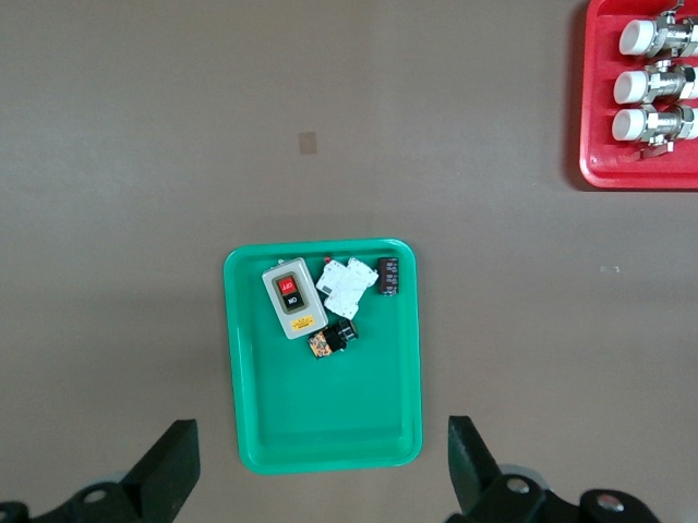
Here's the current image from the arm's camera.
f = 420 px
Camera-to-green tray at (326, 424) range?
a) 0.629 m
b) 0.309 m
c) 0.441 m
a) 0.629 m
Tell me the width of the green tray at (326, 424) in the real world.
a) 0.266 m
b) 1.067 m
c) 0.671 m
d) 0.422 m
a) 0.266 m
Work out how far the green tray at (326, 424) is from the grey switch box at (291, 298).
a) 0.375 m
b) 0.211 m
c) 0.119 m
b) 0.211 m
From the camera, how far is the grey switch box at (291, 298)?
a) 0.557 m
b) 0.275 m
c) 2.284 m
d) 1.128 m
a) 0.557 m
